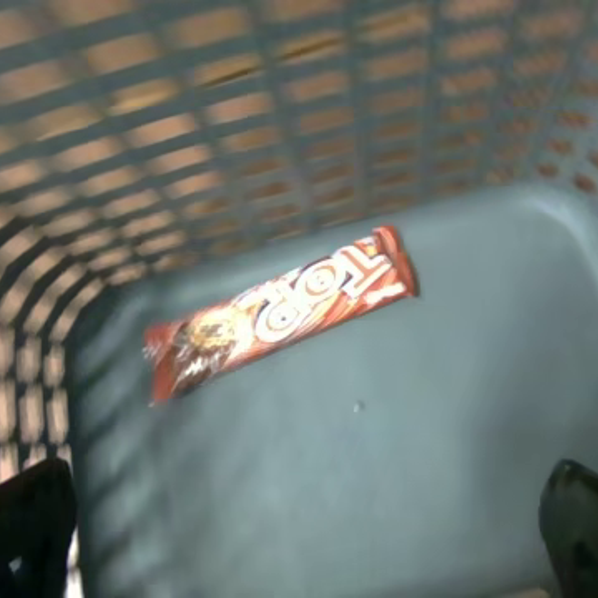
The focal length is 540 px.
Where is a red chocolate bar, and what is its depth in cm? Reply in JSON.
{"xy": [328, 291], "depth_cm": 34.0}
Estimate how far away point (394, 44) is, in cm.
22.6
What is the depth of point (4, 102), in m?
0.211
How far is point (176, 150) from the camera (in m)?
0.260
